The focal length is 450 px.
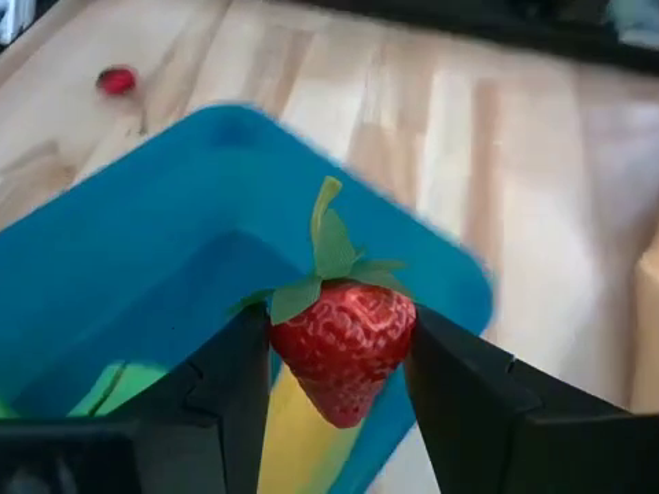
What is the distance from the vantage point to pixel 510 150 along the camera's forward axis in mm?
271

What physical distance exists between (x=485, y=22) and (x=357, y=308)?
30.2cm

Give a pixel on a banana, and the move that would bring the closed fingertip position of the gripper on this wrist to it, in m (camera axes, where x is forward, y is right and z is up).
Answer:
(299, 446), offset (0.029, -0.013, -0.044)

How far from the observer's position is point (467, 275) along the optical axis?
0.142 m

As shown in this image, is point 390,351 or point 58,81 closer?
point 390,351

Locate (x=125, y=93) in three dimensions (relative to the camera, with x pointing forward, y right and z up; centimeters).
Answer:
(26.0, -12.3, 9.2)

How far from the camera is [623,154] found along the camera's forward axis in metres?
0.280

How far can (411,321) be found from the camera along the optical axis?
0.315 feet

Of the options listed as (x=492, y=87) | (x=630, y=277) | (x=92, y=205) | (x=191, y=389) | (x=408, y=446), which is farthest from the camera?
(x=492, y=87)

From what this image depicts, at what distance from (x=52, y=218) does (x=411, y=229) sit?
0.382ft

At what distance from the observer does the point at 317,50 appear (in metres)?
0.306

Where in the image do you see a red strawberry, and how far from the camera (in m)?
(342, 336), 0.091 m

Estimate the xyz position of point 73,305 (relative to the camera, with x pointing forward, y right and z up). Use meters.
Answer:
(0.167, -0.099, -0.023)

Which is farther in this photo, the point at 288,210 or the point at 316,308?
the point at 288,210

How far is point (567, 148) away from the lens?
278 millimetres

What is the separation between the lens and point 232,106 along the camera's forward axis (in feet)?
0.554

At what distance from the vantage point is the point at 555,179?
0.261 m

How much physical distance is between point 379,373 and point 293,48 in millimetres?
268

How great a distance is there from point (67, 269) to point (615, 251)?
0.254 metres
